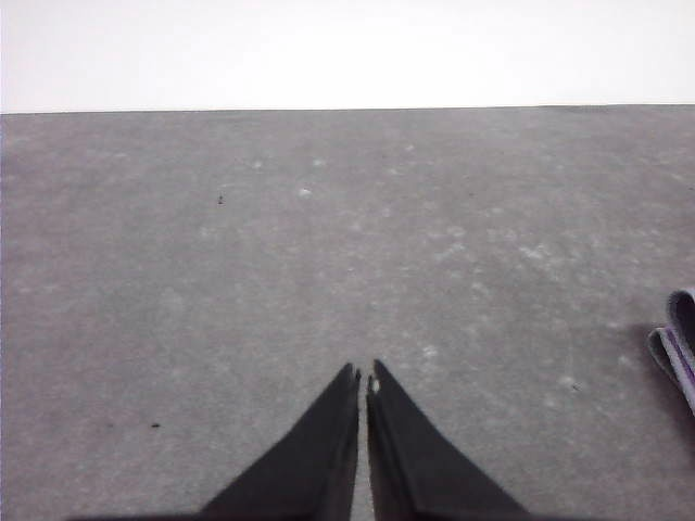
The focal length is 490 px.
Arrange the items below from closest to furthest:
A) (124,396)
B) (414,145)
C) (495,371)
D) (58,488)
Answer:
(58,488), (124,396), (495,371), (414,145)

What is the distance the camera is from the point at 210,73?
65.4 centimetres

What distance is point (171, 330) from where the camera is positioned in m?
0.306

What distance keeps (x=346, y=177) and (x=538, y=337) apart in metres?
0.272

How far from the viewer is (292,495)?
0.236ft

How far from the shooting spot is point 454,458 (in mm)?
82

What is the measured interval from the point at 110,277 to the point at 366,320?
0.187 meters

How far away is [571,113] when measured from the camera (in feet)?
2.336

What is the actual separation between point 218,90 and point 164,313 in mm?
440

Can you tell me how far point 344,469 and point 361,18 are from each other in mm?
652

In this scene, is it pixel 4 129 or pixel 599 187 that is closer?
pixel 599 187

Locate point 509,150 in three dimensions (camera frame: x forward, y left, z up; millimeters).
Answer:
(581, -174, 128)

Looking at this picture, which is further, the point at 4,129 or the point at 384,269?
the point at 4,129

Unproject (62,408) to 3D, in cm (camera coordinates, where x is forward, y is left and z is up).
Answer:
(25.5, 15.3, -7.7)

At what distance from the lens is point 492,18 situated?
65.7 centimetres

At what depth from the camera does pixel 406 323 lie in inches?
12.45

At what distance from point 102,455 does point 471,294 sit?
9.35 inches

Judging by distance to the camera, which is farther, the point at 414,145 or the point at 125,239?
the point at 414,145

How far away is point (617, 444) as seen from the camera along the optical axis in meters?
0.243

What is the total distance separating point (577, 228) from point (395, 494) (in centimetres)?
39.8

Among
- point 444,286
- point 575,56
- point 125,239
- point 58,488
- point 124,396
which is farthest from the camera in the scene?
point 575,56

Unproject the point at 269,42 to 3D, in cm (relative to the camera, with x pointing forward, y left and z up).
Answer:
(64.4, 11.9, 28.2)

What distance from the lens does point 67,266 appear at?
0.361 metres
